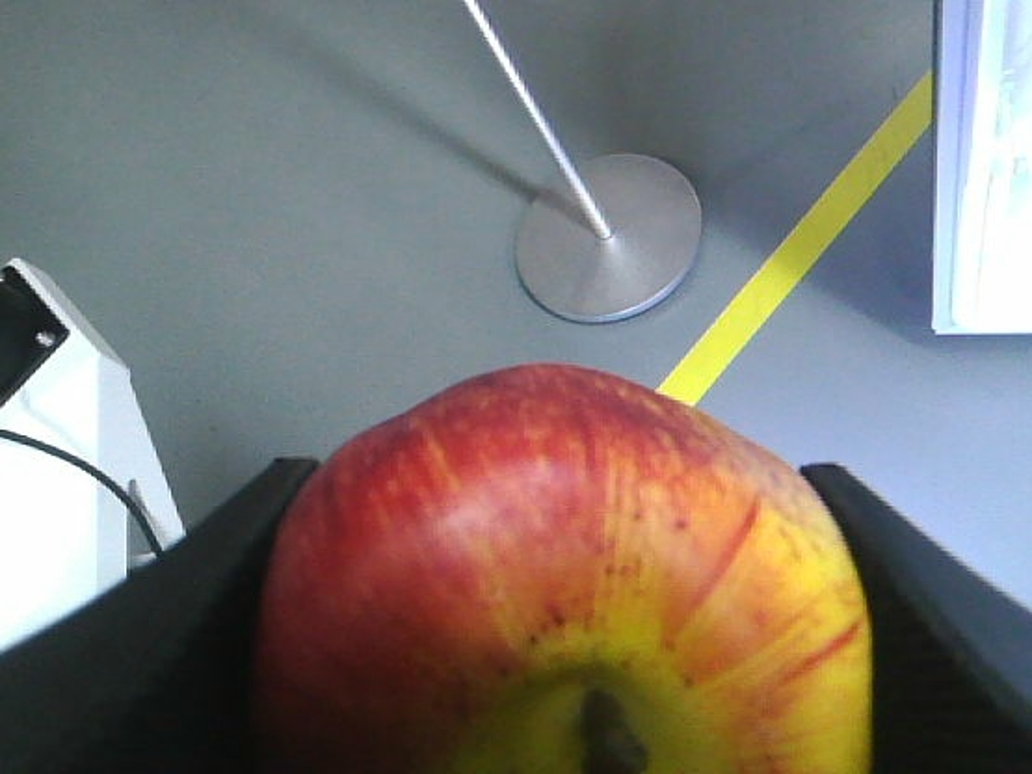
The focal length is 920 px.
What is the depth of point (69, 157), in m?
1.879
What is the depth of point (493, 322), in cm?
132.3
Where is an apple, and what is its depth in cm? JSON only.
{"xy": [551, 570], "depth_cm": 8.7}
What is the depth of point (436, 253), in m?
1.426
